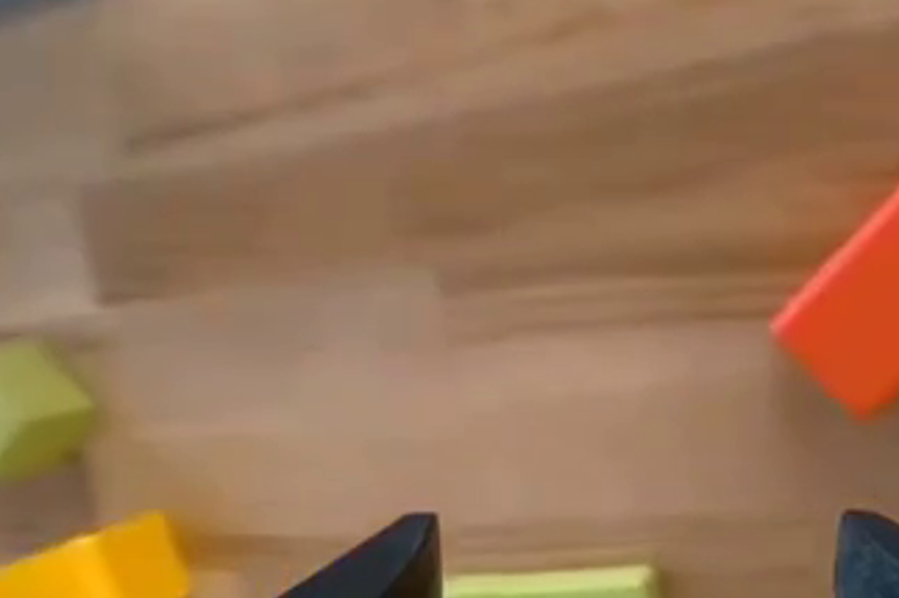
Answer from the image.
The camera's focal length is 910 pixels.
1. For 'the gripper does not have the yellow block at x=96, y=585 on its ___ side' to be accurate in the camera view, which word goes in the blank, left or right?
Right
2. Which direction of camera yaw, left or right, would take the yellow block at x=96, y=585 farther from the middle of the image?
Right
